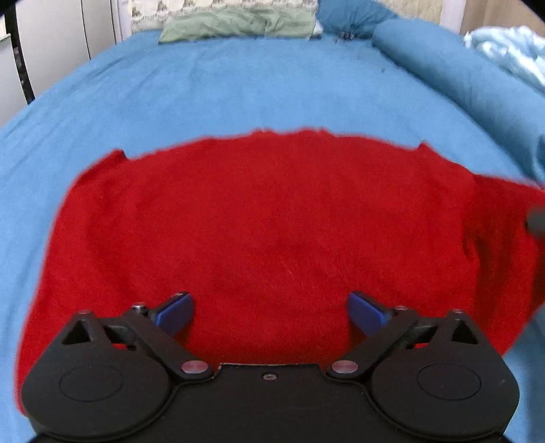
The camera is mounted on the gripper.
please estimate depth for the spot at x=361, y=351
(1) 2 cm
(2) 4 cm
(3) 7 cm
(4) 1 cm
(3)
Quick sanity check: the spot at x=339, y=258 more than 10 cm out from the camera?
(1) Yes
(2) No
(1)
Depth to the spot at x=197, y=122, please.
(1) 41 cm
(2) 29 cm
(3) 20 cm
(2)
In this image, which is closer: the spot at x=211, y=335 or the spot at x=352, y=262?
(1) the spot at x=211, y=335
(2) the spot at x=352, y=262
(1)
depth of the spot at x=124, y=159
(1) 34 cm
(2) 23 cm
(2)
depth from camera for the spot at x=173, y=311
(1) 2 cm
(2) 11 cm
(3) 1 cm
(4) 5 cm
(2)
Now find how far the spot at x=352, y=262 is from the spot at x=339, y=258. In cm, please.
1 cm
